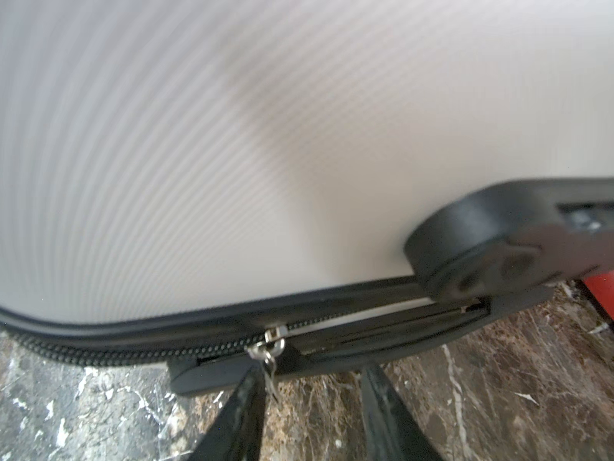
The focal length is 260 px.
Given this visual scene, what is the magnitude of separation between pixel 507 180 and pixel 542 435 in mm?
238

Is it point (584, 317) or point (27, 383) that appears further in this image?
point (584, 317)

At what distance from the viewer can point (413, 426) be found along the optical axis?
0.07 meters

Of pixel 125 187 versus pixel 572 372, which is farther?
pixel 572 372

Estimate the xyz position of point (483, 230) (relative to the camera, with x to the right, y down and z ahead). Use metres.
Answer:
(0.035, 0.000, 0.050)

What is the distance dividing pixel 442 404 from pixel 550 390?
98mm

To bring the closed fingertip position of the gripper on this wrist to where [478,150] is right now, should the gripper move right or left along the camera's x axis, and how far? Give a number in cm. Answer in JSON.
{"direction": "right", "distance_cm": 3.0}

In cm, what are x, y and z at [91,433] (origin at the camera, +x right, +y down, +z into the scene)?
(-12.5, 11.0, 15.4)

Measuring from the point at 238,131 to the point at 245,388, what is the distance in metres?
0.07

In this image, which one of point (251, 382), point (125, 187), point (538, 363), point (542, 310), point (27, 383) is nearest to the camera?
point (125, 187)

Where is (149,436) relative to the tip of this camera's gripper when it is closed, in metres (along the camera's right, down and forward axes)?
(-0.096, 0.064, 0.061)

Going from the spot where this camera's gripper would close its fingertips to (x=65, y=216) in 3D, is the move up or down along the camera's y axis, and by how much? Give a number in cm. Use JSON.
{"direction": "up", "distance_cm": 5.2}

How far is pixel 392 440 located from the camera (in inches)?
2.44

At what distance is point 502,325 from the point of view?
22.5 cm

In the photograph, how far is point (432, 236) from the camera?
56 millimetres

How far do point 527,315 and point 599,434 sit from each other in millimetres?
85

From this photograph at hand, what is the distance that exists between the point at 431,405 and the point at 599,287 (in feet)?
0.66

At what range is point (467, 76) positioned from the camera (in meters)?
0.04

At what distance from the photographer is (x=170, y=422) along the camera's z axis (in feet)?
0.53

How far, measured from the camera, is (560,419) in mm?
193

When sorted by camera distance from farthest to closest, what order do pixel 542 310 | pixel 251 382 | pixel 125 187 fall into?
pixel 542 310 > pixel 251 382 > pixel 125 187

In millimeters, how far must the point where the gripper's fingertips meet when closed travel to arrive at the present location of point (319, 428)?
102

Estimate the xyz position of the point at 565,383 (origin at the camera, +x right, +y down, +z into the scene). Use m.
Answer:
(0.214, 0.117, 0.208)

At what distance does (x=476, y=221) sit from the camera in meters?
0.05

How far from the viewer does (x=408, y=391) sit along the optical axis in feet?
0.62

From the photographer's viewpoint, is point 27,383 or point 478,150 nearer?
point 478,150

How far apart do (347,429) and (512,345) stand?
0.525 ft
